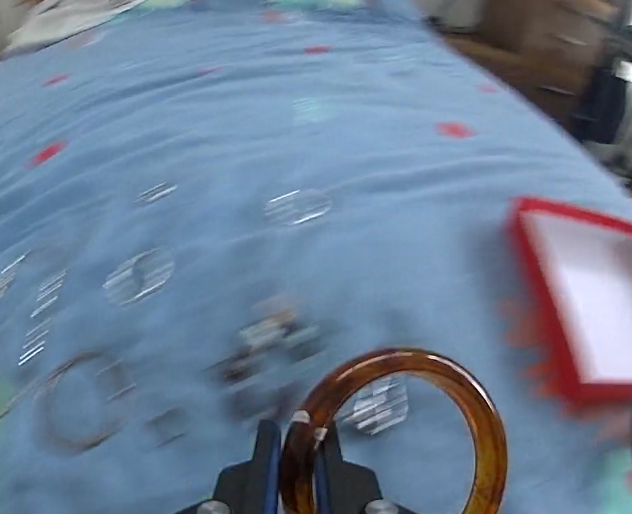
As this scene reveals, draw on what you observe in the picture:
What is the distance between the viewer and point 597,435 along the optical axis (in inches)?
9.28

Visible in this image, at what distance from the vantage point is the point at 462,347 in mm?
278

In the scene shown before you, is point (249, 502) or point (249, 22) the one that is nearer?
point (249, 502)

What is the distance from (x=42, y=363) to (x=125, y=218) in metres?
0.15

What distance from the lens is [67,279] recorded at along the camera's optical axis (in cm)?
29.6

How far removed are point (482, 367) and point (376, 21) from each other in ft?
3.94

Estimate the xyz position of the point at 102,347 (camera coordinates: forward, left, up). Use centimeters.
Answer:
(26.1, 15.3, -6.1)

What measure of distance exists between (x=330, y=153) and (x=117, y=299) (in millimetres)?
275

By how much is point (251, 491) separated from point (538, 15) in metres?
1.91

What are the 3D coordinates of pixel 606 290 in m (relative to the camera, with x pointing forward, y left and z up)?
(0.344, -0.298, -0.020)

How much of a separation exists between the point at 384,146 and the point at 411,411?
1.088ft

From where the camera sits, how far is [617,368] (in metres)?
0.28

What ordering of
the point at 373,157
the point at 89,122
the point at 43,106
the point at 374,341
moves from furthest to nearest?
the point at 43,106, the point at 89,122, the point at 373,157, the point at 374,341

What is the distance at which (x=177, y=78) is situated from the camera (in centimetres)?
61.0

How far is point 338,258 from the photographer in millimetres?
328

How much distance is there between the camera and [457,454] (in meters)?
0.22

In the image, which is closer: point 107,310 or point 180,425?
point 180,425

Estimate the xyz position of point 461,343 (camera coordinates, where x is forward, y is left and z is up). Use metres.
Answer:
(0.280, -0.106, -0.059)

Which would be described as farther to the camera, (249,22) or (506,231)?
(249,22)

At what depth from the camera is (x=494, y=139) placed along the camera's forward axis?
0.55 metres

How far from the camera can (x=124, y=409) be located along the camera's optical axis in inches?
9.16

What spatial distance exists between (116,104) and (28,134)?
0.470ft

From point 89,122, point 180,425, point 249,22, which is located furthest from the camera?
point 249,22
